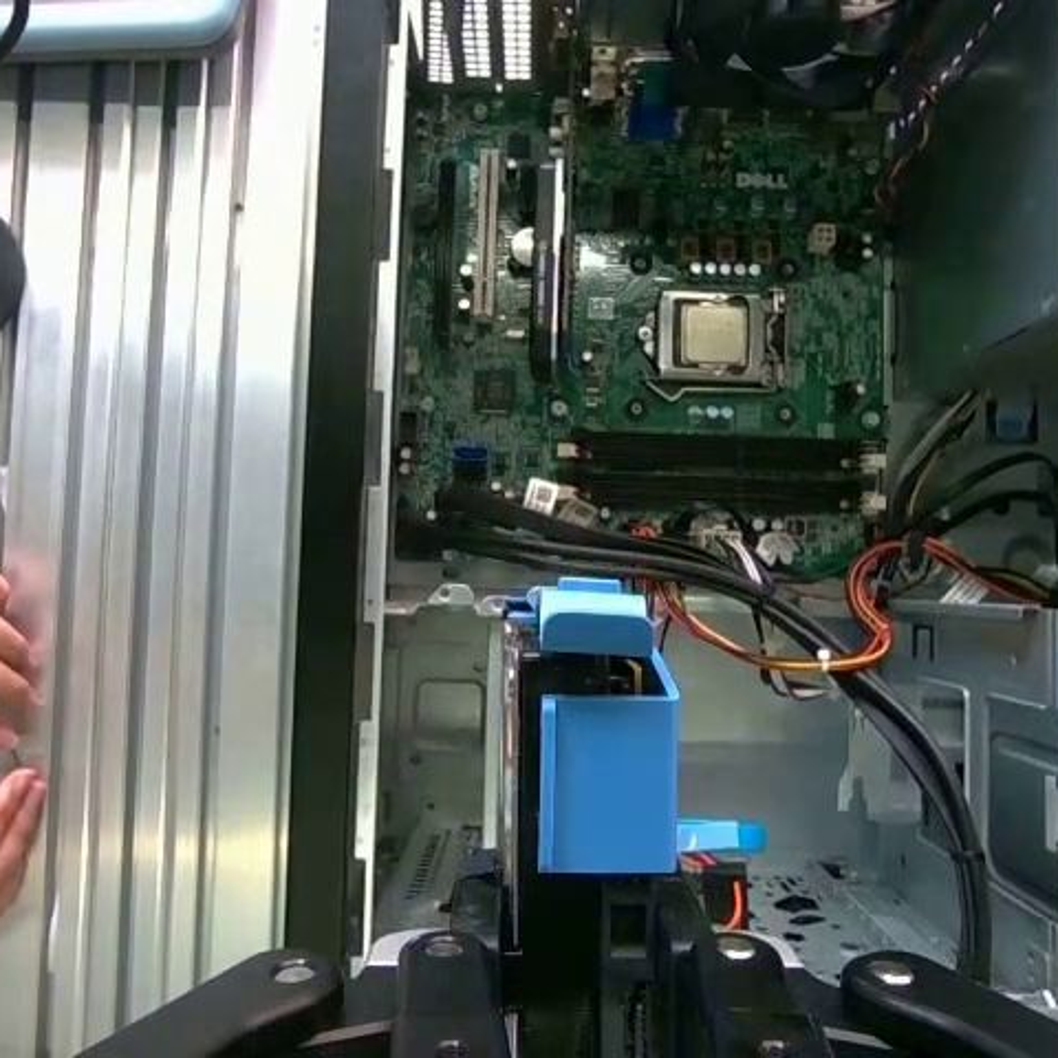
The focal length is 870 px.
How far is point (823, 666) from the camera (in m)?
0.345
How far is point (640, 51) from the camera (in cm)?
40.9
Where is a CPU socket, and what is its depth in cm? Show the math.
Pixel: (715, 340)
Edge pixels: (657, 339), (783, 339)
Apparent span = 783 − 657 = 126 px
Physical span ≈ 6.4 cm
Distance from the camera = focal length × physical span ÷ apparent span = 870 × 6.4 ÷ 126 = 44.2 cm
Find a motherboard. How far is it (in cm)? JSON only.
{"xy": [646, 276], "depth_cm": 44.1}
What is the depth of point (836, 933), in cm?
35.8
